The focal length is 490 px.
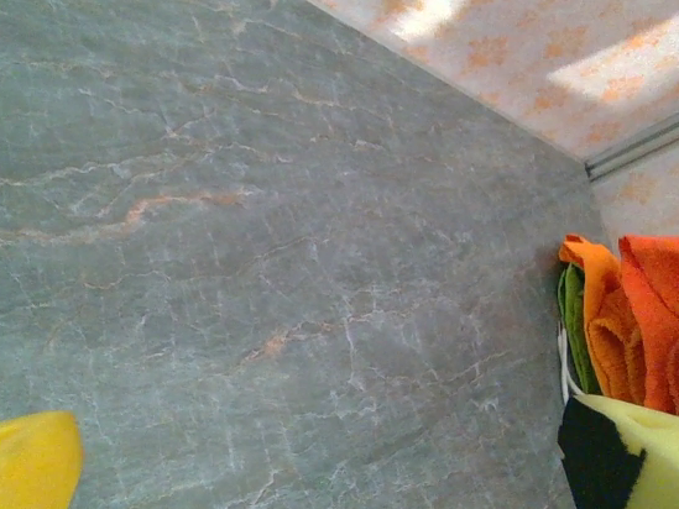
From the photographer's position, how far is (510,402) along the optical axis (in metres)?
0.425

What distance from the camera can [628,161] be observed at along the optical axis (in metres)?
0.786

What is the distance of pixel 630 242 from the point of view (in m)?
0.517

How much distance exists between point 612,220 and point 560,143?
166mm

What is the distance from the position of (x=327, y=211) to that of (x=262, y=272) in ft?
0.272

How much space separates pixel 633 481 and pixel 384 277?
12.08 inches

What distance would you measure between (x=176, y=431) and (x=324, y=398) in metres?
0.097

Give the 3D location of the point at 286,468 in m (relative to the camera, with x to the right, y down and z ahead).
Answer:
(-0.030, 0.121, 0.274)

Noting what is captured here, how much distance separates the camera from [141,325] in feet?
0.826

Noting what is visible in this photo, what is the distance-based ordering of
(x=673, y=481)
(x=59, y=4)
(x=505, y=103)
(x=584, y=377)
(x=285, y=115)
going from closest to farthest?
(x=673, y=481) → (x=59, y=4) → (x=285, y=115) → (x=584, y=377) → (x=505, y=103)

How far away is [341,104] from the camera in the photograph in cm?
43.5

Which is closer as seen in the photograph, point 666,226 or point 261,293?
point 261,293

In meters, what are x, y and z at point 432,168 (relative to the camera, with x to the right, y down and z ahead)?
(0.092, -0.086, 0.488)

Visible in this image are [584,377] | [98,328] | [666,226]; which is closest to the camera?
[98,328]

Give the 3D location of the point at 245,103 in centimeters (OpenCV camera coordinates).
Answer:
(-7.1, -11.4, 36.0)

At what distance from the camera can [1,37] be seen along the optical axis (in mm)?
259

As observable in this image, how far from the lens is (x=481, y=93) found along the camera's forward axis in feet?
2.070

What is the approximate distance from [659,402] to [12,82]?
54.3 cm

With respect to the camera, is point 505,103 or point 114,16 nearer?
point 114,16

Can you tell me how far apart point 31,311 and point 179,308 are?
7.4cm

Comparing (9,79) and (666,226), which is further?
(666,226)

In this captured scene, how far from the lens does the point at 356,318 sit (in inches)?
13.79

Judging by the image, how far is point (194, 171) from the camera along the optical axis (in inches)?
12.14
